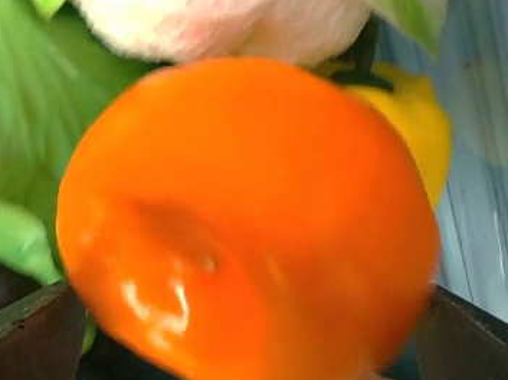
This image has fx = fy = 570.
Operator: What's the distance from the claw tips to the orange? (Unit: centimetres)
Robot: The gap is 4.4cm.
